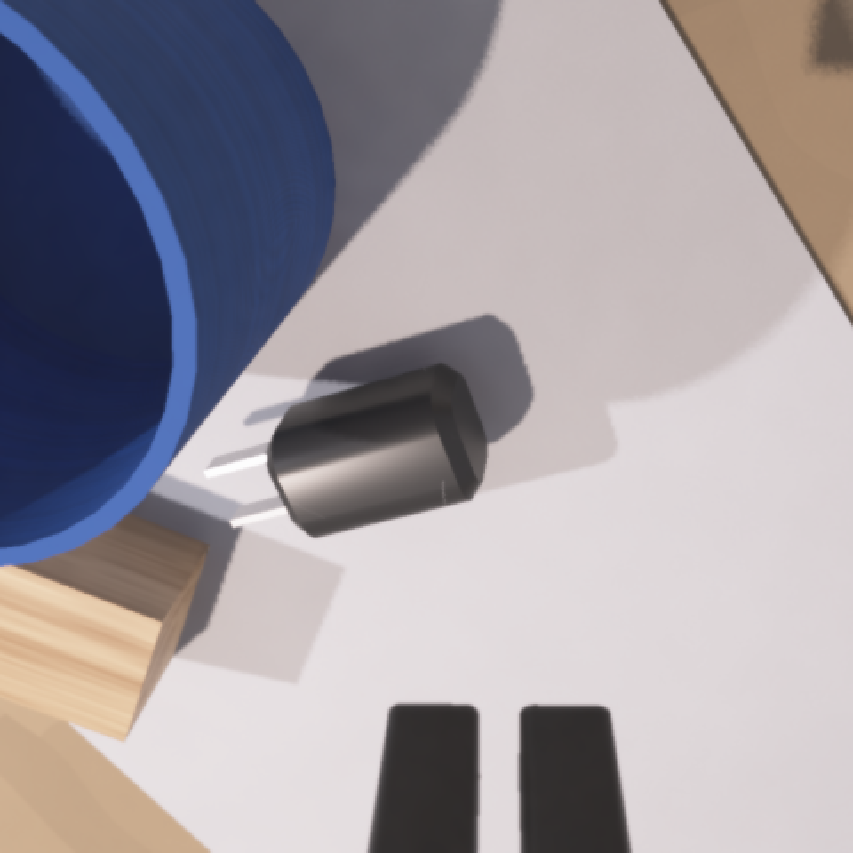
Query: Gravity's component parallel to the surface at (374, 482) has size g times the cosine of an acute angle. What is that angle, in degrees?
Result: Approx. 90°
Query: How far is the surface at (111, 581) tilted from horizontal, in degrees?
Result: Approx. 90°
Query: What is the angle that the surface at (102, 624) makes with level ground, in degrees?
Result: Approx. 0°
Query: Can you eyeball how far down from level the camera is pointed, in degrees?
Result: Approx. 62°
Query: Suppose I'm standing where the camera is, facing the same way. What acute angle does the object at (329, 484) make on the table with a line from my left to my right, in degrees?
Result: Approx. 20°
